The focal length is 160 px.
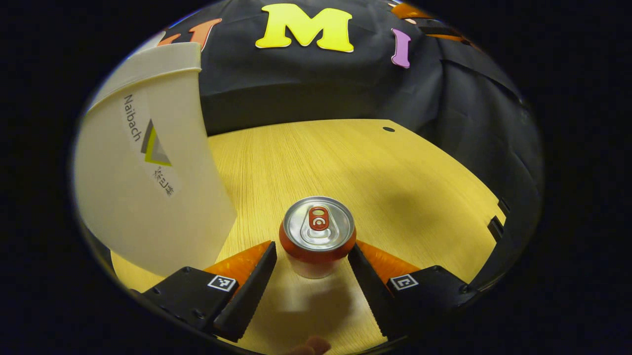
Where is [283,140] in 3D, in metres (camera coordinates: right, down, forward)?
(-0.089, -0.132, 0.428)

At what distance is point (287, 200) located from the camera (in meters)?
0.262

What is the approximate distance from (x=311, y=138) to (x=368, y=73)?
402mm

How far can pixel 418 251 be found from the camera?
0.186 m

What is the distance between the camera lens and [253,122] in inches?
18.59

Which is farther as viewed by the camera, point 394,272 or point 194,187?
point 194,187

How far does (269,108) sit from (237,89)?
0.437ft

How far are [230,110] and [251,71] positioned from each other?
15.6 centimetres

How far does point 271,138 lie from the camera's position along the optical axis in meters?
0.437

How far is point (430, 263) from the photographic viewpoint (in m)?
0.165

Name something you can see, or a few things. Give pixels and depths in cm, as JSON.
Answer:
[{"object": "pop can", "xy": [317, 234], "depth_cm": 10.6}]

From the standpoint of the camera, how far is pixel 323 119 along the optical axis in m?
0.557

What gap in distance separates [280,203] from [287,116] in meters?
0.391

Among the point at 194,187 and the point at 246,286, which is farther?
the point at 194,187

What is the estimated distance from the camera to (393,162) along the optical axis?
1.213 ft

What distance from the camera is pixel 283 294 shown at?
0.466ft

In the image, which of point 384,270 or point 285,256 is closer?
point 384,270

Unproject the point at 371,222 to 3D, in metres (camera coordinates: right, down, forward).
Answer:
(0.090, 0.074, 0.234)
